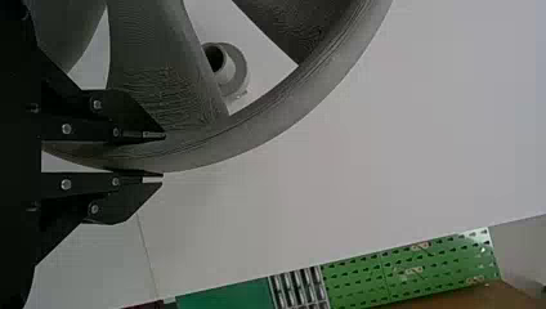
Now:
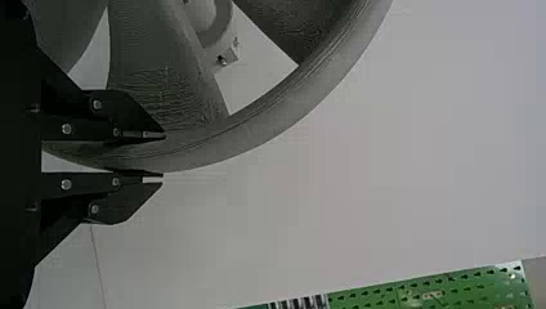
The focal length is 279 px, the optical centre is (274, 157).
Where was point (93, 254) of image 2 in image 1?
[142, 244]
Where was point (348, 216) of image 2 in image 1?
[333, 208]
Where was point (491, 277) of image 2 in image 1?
[464, 252]
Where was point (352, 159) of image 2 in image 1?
[335, 166]
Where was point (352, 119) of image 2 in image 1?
[334, 136]
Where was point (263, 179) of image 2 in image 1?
[270, 183]
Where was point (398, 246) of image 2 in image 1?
[370, 228]
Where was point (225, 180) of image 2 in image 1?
[242, 185]
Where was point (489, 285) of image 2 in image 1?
[463, 258]
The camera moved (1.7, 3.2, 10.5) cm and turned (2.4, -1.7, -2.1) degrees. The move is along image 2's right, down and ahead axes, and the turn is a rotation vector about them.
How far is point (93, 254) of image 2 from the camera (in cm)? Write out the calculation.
In image 1: (142, 244)
Lens distortion: small
Corrected for the turn = (142, 244) rotated by (-2.4, 1.7, 2.1) degrees = (147, 251)
Disparity in x = 147 − 93 = 54 px
Pixels from centre = 147 − 274 = -127 px
Depth = (focal length × move right − pixels from centre × move ahead) / disparity = (279 × 1.7 − (-127) × 10.5) / 54 = (474.3 − (-1333.5)) / 54 = 1807.8 / 54 = 33.5 cm
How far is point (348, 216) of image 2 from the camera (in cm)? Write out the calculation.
In image 1: (333, 208)
Lens distortion: small
Corrected for the turn = (333, 208) rotated by (-2.4, 1.7, 2.1) degrees = (340, 223)
Disparity in x = 340 − 348 = -8 px, too small to triangulate
Depth by eye ≈ 30.4 cm
